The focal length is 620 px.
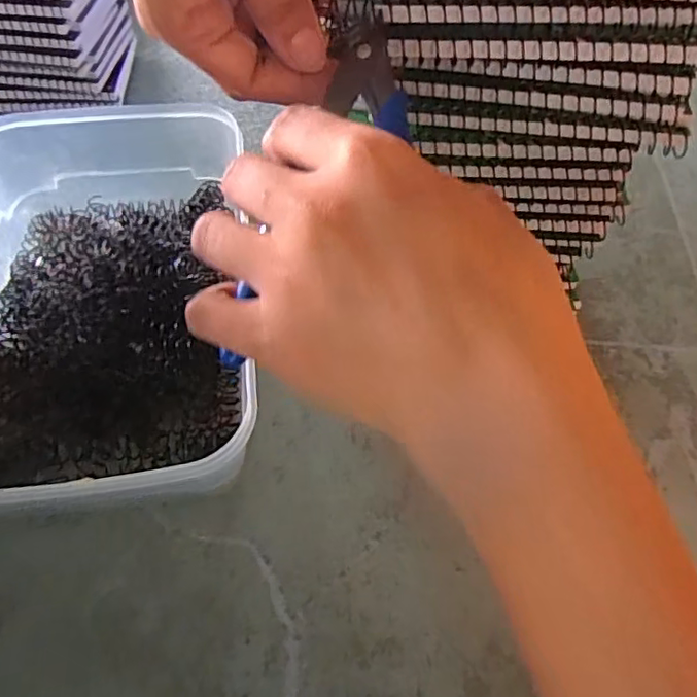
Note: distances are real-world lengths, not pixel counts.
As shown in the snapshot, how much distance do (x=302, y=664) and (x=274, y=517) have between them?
6.3 cm

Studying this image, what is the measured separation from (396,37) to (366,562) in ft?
0.741

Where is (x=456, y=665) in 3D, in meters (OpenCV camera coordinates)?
(0.045, 0.132, 0.275)

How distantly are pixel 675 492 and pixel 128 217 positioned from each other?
13.51 inches

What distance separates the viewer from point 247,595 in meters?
0.288

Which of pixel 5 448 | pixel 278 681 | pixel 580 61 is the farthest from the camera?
pixel 5 448

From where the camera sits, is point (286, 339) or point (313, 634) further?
point (313, 634)

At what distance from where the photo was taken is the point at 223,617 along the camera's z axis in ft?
0.938

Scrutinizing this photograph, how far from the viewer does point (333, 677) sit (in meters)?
0.272

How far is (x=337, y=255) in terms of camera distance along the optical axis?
159mm

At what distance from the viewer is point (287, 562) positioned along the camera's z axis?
0.294 metres

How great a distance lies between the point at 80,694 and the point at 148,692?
0.093ft

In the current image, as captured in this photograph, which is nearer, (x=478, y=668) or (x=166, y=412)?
(x=478, y=668)

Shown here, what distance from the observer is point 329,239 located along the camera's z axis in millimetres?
159

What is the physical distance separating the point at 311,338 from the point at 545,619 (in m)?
0.088

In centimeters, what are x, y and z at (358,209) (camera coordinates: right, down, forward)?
(0.2, -3.6, 15.6)

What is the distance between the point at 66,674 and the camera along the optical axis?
0.275 metres

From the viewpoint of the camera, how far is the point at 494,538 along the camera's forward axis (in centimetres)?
15.7

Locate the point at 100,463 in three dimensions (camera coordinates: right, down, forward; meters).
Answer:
(-0.120, 0.055, 0.302)

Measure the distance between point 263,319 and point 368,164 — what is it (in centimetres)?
5.2

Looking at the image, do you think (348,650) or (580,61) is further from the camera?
(348,650)

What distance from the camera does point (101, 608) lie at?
0.288 meters

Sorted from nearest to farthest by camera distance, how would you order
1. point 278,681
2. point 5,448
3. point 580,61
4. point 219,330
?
point 219,330 → point 580,61 → point 278,681 → point 5,448
